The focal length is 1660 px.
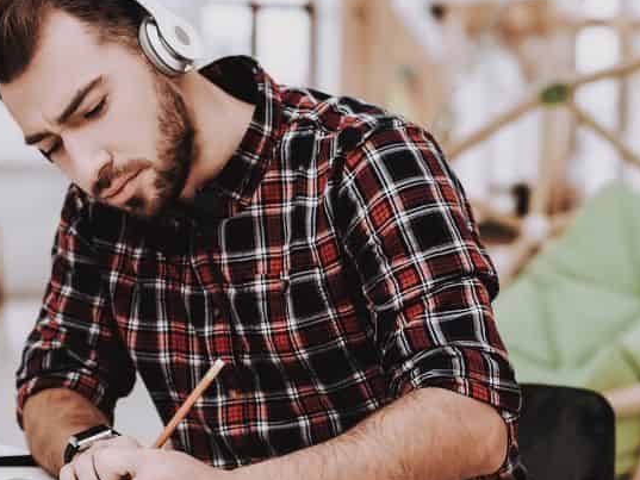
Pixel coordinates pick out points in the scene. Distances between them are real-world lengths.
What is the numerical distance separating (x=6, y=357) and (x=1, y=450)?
6.77m

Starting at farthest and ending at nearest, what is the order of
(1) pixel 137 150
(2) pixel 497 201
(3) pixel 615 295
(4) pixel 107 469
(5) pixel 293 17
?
(5) pixel 293 17 → (2) pixel 497 201 → (3) pixel 615 295 → (1) pixel 137 150 → (4) pixel 107 469

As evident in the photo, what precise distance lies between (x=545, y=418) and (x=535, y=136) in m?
11.3

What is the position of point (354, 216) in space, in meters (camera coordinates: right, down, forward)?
(0.04, -0.03, 1.77)

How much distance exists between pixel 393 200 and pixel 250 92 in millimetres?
241

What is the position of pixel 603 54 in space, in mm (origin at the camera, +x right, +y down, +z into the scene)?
(2369, -1553, 14187)

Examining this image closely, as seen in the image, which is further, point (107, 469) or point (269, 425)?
point (269, 425)

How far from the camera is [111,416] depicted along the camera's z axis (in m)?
2.04

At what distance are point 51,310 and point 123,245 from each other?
0.55 ft

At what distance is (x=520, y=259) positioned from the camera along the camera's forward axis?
17.5 ft

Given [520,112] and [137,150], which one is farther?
[520,112]

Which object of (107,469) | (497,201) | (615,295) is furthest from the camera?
(497,201)

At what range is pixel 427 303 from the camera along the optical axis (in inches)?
65.9

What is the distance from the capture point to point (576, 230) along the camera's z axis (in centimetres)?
525

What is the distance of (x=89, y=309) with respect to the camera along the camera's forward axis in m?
2.02

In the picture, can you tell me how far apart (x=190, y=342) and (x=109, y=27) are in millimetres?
383

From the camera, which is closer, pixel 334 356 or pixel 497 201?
pixel 334 356

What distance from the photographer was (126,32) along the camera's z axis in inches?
67.9

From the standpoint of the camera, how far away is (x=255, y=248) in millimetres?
1814

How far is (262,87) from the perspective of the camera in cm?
186

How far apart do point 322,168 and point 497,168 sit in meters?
11.7

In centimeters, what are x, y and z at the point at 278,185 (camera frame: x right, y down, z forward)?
(-5, -6, 181)

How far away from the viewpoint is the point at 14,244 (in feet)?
40.3
